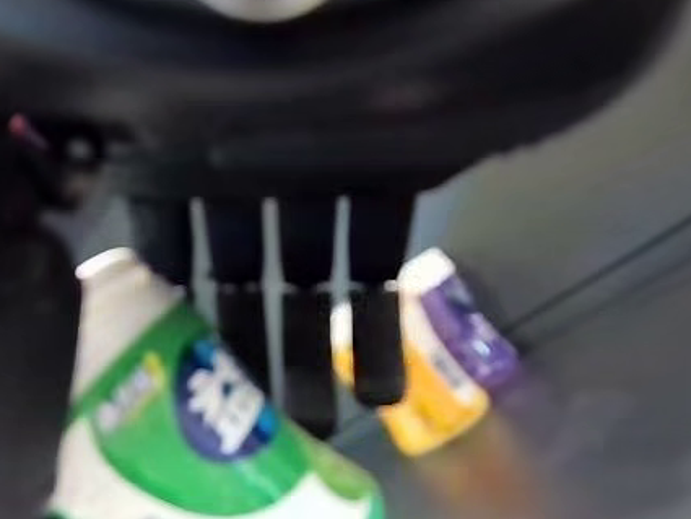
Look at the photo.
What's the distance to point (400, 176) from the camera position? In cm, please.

Point (400, 176) sits about 7.8 cm away.

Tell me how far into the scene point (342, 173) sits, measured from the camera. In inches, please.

2.9 in.

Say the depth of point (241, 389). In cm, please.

Point (241, 389) sits about 8.9 cm away.

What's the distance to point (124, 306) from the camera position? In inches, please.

I'd say 3.2 in.

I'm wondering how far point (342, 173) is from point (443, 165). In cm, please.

I'd say 1.4 cm.

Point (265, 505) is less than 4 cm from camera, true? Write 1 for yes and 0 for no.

0

